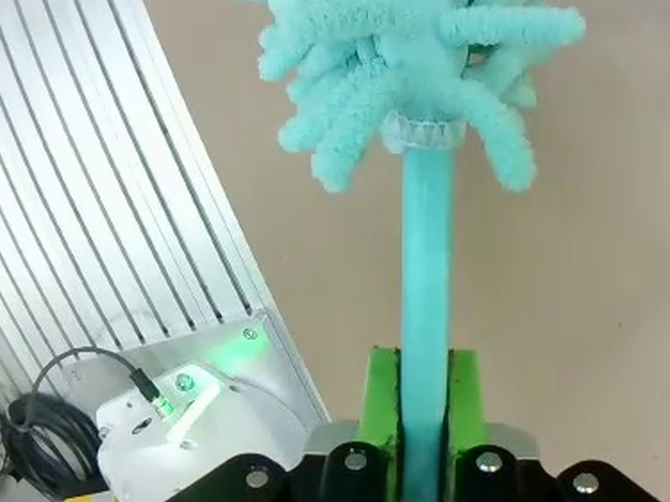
The image puts point 402,93 at a depth of 119mm.
The image puts point 150,88 at a depth of 466mm.
Weighing point 663,336 against point 190,295 for camera distance, the nearer is point 663,336.
